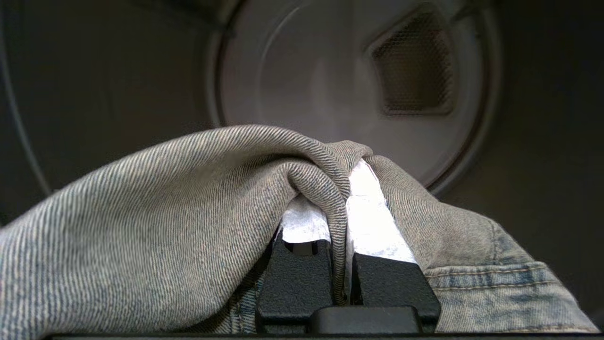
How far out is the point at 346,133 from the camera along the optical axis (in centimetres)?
73.0

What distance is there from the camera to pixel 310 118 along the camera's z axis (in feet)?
2.43

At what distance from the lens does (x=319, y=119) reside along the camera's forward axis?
2.437 feet
